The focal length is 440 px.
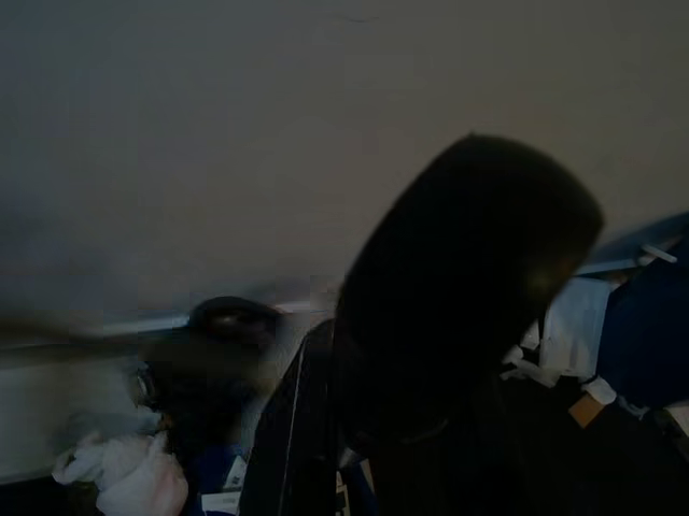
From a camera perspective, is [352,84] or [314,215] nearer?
[352,84]

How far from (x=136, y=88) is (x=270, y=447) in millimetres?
281

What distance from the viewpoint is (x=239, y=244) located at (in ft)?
1.51

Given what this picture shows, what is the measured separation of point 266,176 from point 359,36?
14.6 centimetres

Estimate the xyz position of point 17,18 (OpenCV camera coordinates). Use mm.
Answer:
(-175, -124, 232)

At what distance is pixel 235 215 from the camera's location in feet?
1.36

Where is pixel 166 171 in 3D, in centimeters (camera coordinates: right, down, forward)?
(-14.4, -6.5, 34.9)

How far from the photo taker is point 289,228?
0.45 m

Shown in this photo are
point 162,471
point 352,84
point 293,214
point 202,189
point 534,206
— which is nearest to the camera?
point 534,206

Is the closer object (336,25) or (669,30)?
(336,25)

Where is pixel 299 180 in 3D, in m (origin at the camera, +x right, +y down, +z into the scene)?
(-0.041, -0.064, 0.387)

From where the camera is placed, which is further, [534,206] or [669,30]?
[669,30]

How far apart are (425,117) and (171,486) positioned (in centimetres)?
49.1

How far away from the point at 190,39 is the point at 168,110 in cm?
5.8

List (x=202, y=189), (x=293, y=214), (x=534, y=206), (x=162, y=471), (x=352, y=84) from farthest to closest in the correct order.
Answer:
1. (x=162, y=471)
2. (x=293, y=214)
3. (x=202, y=189)
4. (x=352, y=84)
5. (x=534, y=206)

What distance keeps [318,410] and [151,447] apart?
579 millimetres

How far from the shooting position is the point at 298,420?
0.227 ft

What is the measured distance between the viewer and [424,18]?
274mm

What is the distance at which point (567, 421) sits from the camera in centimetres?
70.3

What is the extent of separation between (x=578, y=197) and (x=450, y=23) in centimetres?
25.3

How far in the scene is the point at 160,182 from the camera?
35.9cm

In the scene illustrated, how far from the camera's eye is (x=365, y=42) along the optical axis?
281mm

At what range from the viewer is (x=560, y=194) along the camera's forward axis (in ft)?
0.23
